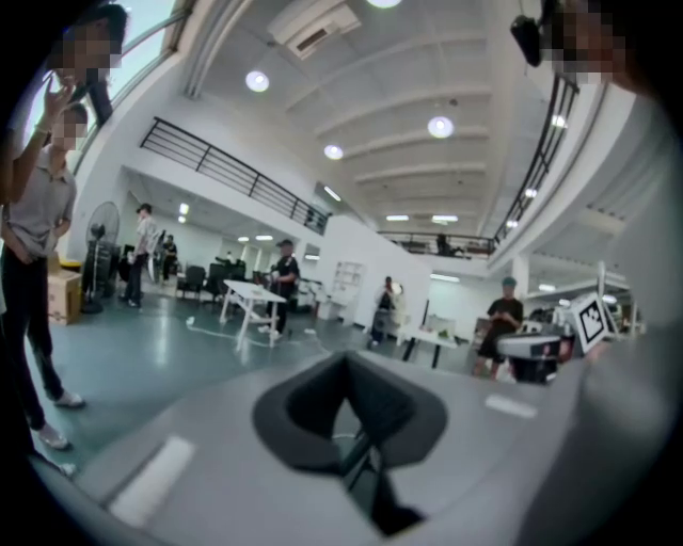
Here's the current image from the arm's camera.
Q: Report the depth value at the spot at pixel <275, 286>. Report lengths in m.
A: around 2.51m
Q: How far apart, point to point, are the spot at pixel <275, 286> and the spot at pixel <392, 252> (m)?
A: around 3.21m
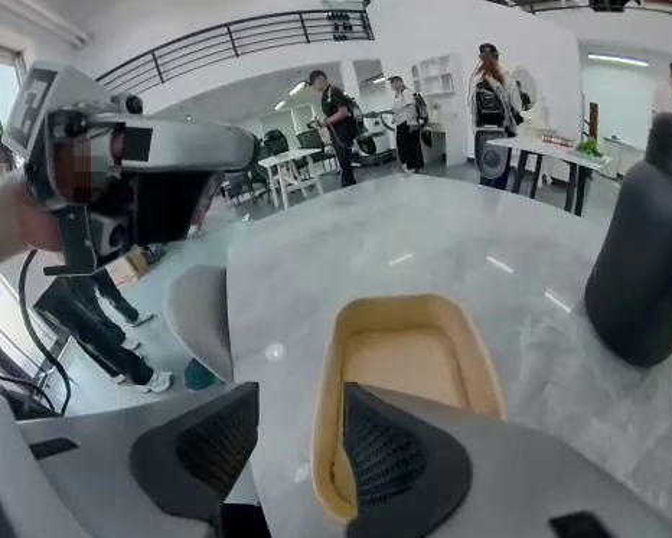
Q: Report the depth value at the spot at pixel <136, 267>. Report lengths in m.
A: around 2.20m
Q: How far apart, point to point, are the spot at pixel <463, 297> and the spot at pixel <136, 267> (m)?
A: around 3.41m
